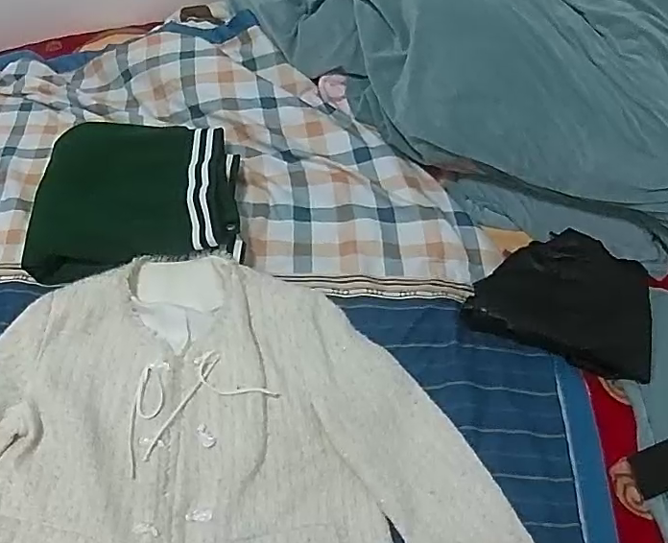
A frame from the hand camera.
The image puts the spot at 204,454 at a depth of 67.0 cm.
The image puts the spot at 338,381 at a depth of 74.4 cm.
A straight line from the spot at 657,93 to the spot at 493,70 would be 27.2 cm long.
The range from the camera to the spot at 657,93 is 83.5 cm.
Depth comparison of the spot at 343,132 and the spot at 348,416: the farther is the spot at 343,132.
